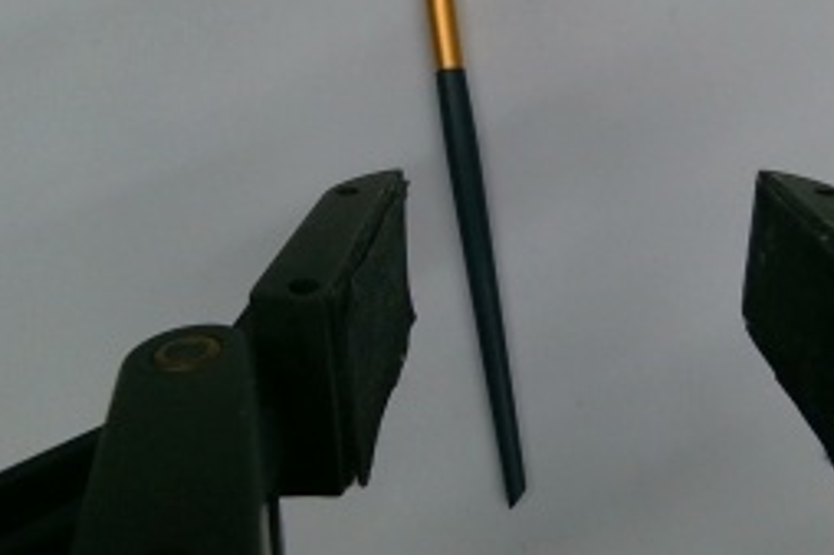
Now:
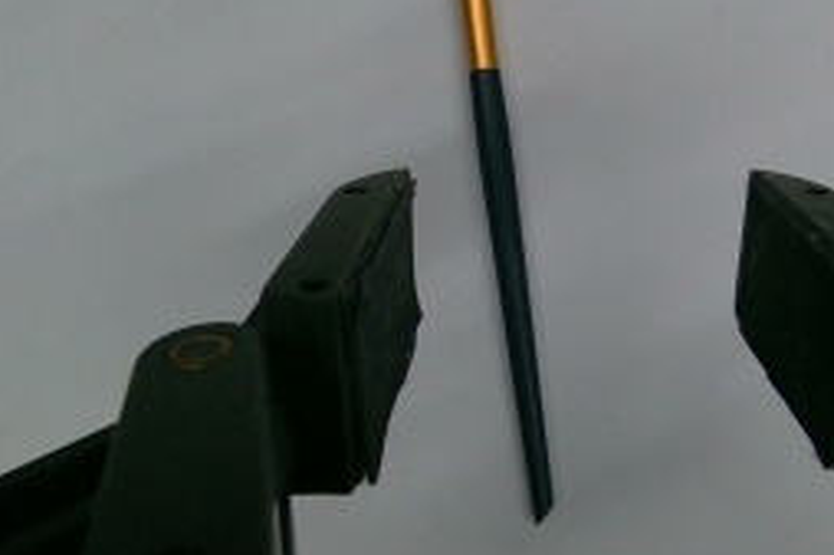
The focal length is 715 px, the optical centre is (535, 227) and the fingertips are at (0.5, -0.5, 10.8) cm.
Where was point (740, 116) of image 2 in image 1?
[712, 118]
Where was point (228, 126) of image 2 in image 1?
[213, 137]
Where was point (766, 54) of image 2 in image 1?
[732, 53]
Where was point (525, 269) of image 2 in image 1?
[496, 271]
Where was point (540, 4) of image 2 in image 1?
[503, 7]
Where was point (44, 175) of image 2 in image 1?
[38, 188]
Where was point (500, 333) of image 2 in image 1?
[471, 330]
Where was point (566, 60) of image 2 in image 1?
[533, 62]
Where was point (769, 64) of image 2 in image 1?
[736, 63]
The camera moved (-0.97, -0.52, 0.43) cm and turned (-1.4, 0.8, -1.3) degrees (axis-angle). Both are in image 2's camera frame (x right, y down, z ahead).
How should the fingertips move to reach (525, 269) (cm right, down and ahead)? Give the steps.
Match in image 1: (496, 271)
Lens distortion: small
Corrected for the turn = (496, 271) rotated by (1.4, -0.8, 1.3) degrees = (485, 253)
Disparity in x = 485 - 525 = -40 px
Pixels from centre = 485 - 535 = -50 px
Depth = (focal length × move right - pixels from centre × move ahead) / disparity = (715 × (-0.97) - (-50) × 0.43) / (-40) = (-693.55 - (-21.5)) / (-40) = -672.05 / (-40) = 16.8 cm
Right of the camera = (x - centre x) × depth / focal length = (525 - 535) × 16.8 / 715 = -0.2 cm
Down from the camera = (y - centre y) × depth / focal length = (269 - 227) × 16.8 / 715 = 1.0 cm
From the fingertips = (right, down, depth) - fingertips = (-0.2, 1.0, 16.8) - (0.5, -0.5, 10.8) = (-0.7, 1.5, 6.0) cm
Between the fingers? no
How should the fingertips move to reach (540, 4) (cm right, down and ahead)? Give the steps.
Match in image 1: (503, 7)
Lens distortion: small
Corrected for the turn = (503, 7) rotated by (1.4, -0.8, 1.3) degrees = (498, -13)
Disparity in x = 498 - 540 = -42 px
Pixels from centre = 498 - 535 = -37 px
Depth = (focal length × move right - pixels from centre × move ahead) / disparity = (715 × (-0.97) - (-37) × 0.43) / (-42) = (-693.55 - (-15.91)) / (-42) = -677.64 / (-42) = 16.1 cm
Right of the camera = (x - centre x) × depth / focal length = (540 - 535) × 16.1 / 715 = 0.1 cm
Down from the camera = (y - centre y) × depth / focal length = (4 - 227) × 16.1 / 715 = -5.0 cm
From the fingertips = (right, down, depth) - fingertips = (0.1, -5.0, 16.1) - (0.5, -0.5, 10.8) = (-0.4, -4.5, 5.3) cm
Between the fingers? no
